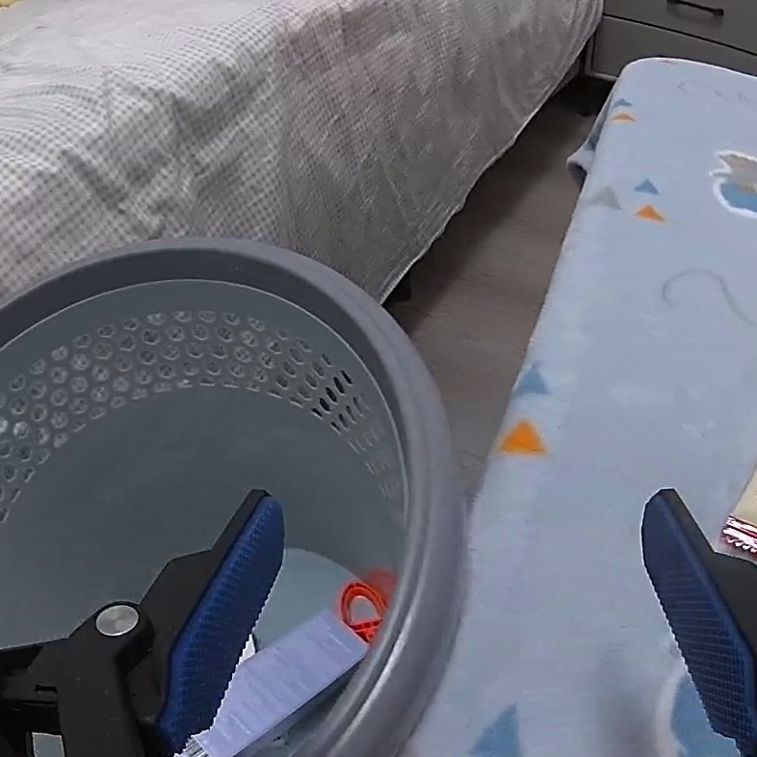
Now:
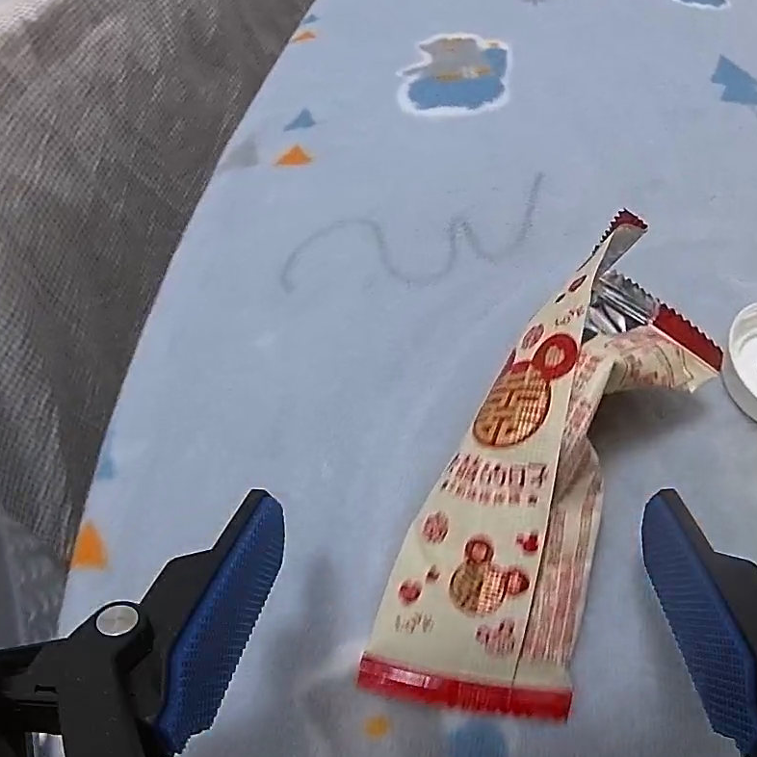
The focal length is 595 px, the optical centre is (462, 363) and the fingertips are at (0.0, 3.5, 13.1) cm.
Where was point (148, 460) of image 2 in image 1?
[576, 389]
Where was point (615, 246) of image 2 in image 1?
out of view
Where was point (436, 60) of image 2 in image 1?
[734, 171]
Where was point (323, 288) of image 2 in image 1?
[692, 309]
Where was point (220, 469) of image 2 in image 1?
[638, 407]
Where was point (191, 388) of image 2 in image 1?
[608, 350]
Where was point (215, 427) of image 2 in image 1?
[631, 379]
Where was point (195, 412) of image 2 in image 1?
[615, 367]
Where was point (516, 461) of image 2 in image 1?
out of view
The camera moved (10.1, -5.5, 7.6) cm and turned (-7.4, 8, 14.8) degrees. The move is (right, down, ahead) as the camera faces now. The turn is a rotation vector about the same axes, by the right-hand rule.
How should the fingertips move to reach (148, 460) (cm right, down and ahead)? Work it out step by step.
Same point in image 1: (576, 389)
Lens distortion: too large to triangulate
Depth ≈ 15.4 cm
Right of the camera ≈ -9.1 cm
Down from the camera ≈ 2.8 cm
Offset = (right, down, depth) − fingertips = (-9.1, 2.8, 15.4) − (0.0, 3.5, 13.1) = (-9.1, -0.7, 2.3) cm
Would the fingertips close on that exact spot? no
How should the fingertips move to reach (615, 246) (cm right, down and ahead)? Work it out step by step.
Same point in image 1: out of view, so can't triangulate
Depth ≈ 13.9 cm
Right of the camera = (x − centre x) × depth / focal length = (615 − 462) × 13.9 / 595 = 3.6 cm
Down from the camera = (y − centre y) × depth / focal length = (246 − 363) × 13.9 / 595 = -2.7 cm
Offset = (right, down, depth) − fingertips = (3.6, -2.7, 13.9) − (0.0, 3.5, 13.1) = (3.6, -6.2, 0.8) cm
Would the fingertips close on that exact spot? no
